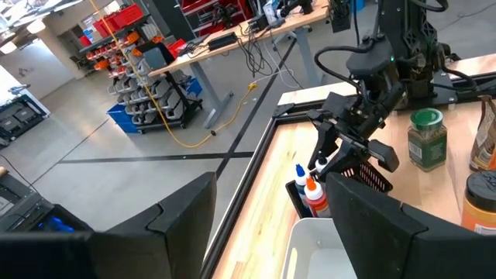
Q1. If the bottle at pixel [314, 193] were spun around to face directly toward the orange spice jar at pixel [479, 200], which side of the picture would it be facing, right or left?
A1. right

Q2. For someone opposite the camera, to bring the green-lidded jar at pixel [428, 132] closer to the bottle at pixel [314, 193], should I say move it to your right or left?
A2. right

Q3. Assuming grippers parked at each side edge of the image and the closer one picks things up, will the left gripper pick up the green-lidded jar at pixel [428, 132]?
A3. no

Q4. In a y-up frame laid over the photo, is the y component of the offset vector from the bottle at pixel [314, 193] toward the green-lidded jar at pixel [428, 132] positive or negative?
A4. positive

